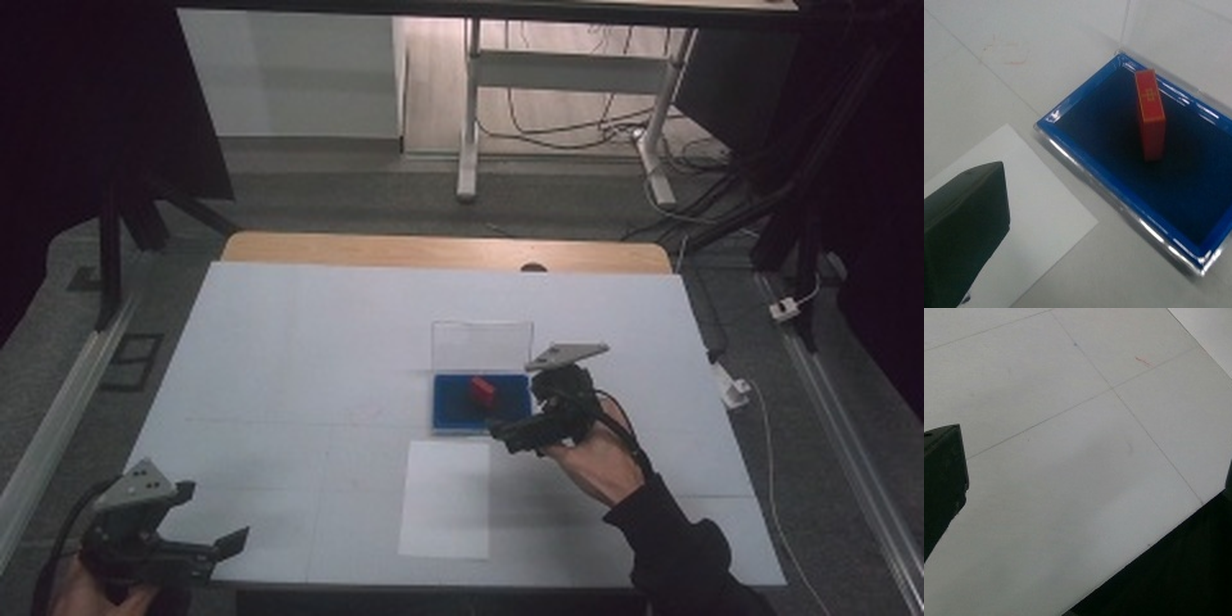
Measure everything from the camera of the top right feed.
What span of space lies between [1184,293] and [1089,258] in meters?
0.055

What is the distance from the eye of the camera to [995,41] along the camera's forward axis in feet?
0.874

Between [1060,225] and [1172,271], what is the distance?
2.75 inches

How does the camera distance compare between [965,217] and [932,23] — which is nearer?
[965,217]

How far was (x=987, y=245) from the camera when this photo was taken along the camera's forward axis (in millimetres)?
83

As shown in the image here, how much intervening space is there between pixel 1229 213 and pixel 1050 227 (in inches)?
4.07

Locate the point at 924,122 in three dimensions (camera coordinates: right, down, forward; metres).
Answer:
(-0.118, -0.025, 0.238)

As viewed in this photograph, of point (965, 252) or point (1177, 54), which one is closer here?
point (965, 252)

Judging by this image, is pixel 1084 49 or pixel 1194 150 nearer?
pixel 1194 150

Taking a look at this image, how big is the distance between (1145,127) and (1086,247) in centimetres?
8.0

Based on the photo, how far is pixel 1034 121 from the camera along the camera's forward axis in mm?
214

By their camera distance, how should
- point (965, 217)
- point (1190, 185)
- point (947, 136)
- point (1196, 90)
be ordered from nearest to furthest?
point (965, 217), point (1190, 185), point (1196, 90), point (947, 136)

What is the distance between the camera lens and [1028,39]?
0.259m

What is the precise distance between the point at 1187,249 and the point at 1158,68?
0.140m

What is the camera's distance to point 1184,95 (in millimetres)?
173

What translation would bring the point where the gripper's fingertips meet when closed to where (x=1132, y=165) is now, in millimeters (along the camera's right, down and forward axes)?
(7, 0, 53)

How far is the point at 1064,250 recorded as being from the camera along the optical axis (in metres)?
0.165

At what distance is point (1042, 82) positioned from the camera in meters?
0.230

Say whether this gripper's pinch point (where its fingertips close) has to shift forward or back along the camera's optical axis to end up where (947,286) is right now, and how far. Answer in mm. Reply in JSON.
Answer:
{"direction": "back", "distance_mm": 43}

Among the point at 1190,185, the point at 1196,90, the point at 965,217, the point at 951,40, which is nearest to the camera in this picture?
the point at 965,217

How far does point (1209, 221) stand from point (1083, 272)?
0.244 ft

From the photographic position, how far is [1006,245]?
0.175 meters

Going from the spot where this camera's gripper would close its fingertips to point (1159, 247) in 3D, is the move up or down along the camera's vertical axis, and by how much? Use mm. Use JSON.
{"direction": "down", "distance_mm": 46}

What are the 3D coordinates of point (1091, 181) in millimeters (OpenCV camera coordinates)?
(9, 17, 178)

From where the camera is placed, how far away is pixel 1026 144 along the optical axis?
0.206m

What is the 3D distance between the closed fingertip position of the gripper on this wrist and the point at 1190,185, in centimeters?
5.5

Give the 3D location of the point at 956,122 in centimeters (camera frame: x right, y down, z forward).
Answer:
(-9.2, -2.4, 23.0)
